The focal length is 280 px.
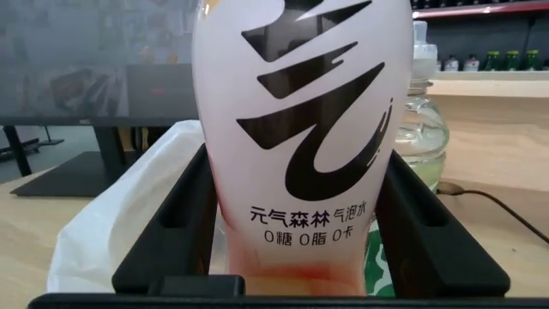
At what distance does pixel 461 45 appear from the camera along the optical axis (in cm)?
152.2

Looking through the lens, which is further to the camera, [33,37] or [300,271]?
[33,37]

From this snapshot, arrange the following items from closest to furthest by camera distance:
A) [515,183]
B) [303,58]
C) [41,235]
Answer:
[303,58]
[41,235]
[515,183]

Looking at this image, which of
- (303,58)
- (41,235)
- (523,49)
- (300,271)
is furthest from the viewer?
(523,49)

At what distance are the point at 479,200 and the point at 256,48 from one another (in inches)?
18.17

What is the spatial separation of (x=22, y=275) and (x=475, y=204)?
56.2 cm

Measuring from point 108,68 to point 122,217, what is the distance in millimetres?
369

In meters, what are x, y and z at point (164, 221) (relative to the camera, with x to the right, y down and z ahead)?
(-0.031, 0.019, 0.080)

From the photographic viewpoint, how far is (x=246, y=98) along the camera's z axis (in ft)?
0.22

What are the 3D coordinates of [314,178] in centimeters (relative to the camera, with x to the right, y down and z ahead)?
(1.1, 0.6, 7.5)

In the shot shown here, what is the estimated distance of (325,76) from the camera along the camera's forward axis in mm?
63

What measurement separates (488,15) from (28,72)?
1863 millimetres

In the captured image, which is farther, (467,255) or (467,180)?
(467,180)

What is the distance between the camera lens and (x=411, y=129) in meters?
0.16

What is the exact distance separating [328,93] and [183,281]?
0.05 meters

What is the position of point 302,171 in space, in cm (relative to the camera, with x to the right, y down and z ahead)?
(0.7, 0.4, 7.4)

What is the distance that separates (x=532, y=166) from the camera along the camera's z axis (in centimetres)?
40.5

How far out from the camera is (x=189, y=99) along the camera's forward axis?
1.473 feet

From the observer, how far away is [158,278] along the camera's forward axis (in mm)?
62

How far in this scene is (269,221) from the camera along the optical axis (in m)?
0.08

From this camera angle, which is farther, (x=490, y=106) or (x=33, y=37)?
(x=33, y=37)

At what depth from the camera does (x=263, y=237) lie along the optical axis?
8.7cm

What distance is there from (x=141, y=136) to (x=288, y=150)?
61.5 cm
